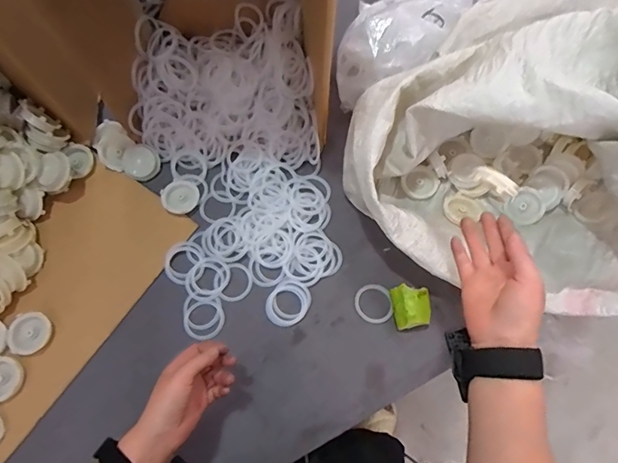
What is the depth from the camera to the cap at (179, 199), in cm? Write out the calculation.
Edge pixels: (160, 197), (199, 197)
True span parallel to the image plane ≈ 6.3 cm
Span in pixels = 199 - 160 = 39 px
Focal length ≈ 420 px
Distance = focal length × true span / span in pixels = 420 × 6.3 / 39 = 67.8 cm
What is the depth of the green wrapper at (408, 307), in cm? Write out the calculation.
Edge pixels: (404, 283), (404, 330)
True span parallel to the image plane ≈ 6.8 cm
Span in pixels = 330 - 283 = 47 px
Distance = focal length × true span / span in pixels = 420 × 6.8 / 47 = 60.8 cm
